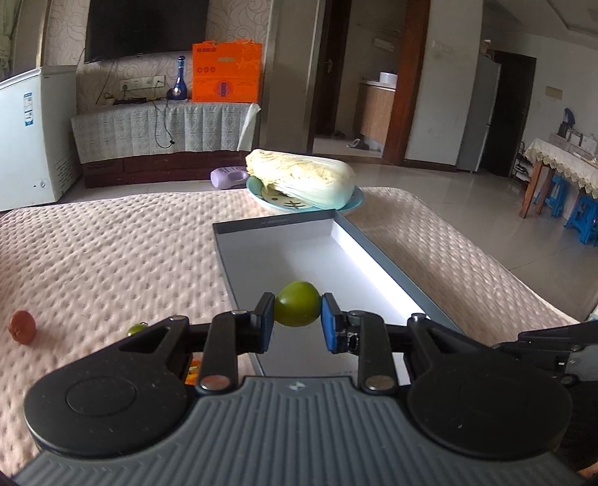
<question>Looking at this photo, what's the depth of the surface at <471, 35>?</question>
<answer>Close to 1878 mm.</answer>
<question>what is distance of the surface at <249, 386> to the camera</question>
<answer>Roughly 55 mm from the viewpoint.</answer>
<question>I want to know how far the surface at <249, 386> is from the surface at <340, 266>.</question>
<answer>Somewhere around 292 mm.</answer>
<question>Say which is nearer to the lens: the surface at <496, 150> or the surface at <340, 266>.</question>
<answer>It's the surface at <340, 266>.</answer>
